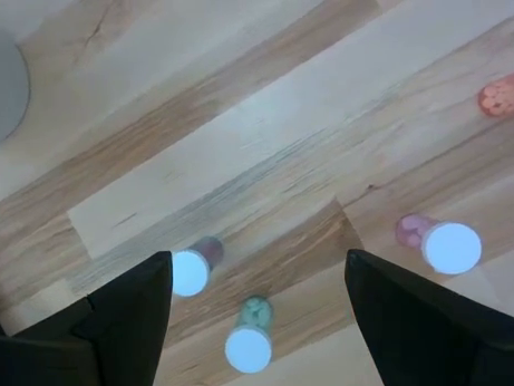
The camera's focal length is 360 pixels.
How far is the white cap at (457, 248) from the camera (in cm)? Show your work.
Actual size ≈ 2.8 cm
Opposite edges: (422, 248), (481, 248)
Size in pixels = 481 - 422 = 59 px
Distance from the camera = focal length * actual size / size in pixels = 360 * 2.8 / 59 = 17.1 cm
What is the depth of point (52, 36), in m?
0.274
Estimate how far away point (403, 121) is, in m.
0.237
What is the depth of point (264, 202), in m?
0.257
